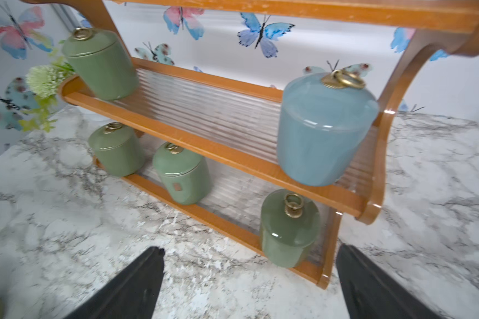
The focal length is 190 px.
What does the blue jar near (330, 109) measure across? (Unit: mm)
Roughly 68 mm.
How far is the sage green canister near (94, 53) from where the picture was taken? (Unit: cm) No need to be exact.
25 cm or so.
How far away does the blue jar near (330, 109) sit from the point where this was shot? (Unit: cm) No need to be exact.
14 cm or so.
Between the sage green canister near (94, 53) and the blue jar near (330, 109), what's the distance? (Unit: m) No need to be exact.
Roughly 0.31 m in a straight line.
